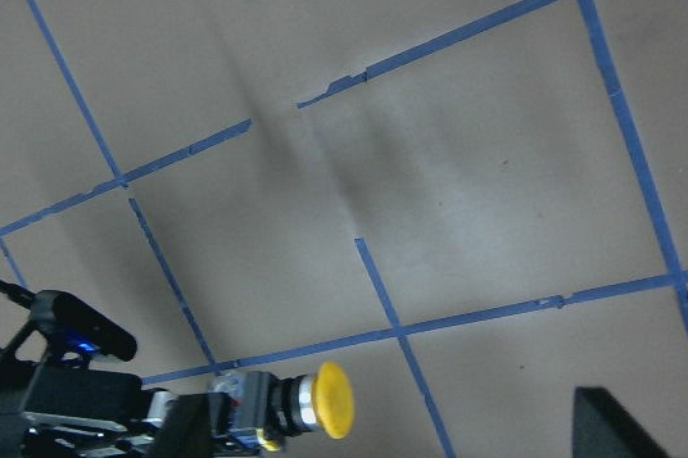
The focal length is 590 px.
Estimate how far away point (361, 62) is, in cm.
50.4
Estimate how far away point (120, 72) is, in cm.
60.0
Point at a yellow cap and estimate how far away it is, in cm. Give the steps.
Pixel: (334, 404)
Edges: (333, 362), (333, 436)
Size in pixels = 436 - 362 = 74 px
True size ≈ 4.2 cm
Distance = focal length * true size / size in pixels = 590 * 4.2 / 74 = 33.5 cm
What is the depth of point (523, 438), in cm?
56.6
